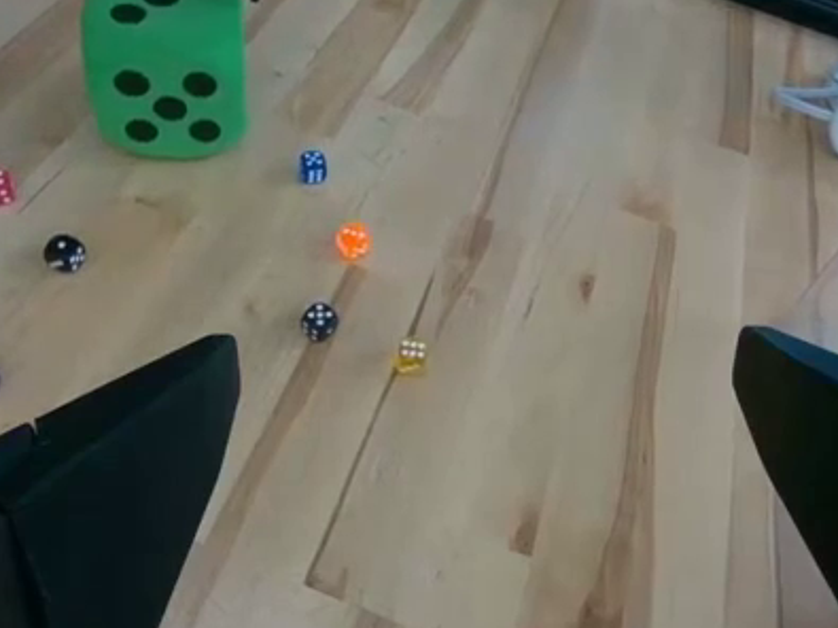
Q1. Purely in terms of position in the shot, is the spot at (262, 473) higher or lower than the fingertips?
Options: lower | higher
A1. lower

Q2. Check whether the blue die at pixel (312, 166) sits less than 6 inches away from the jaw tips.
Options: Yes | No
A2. No

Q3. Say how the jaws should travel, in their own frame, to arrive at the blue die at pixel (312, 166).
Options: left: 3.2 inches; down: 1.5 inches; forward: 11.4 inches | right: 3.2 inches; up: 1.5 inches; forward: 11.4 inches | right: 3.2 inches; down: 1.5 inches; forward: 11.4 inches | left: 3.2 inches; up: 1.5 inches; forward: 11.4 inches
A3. left: 3.2 inches; down: 1.5 inches; forward: 11.4 inches

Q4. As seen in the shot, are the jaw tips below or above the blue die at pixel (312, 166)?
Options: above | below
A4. below

